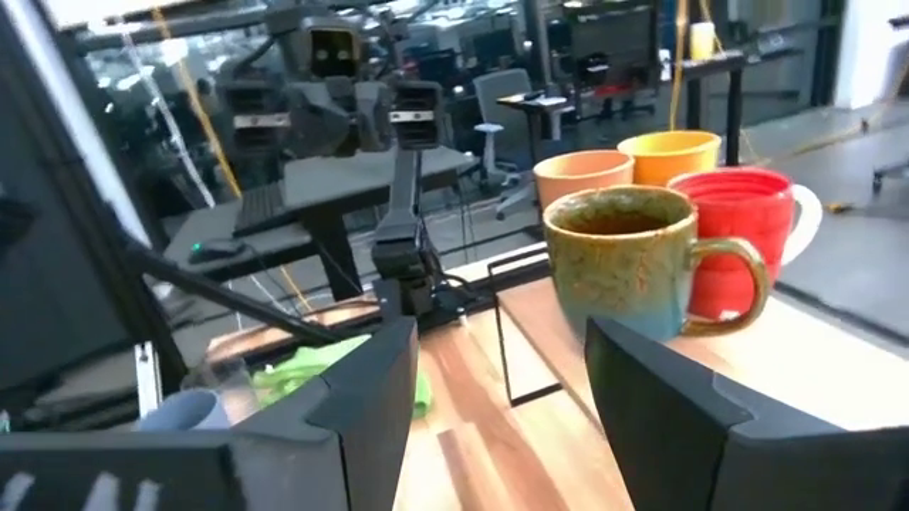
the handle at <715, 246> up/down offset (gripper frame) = down 1.6 inches
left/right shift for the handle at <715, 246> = right 5.8 inches
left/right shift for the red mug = right 7.0 inches
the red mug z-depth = 12.8 inches
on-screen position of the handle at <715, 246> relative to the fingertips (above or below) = above
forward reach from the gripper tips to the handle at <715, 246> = 6.9 inches
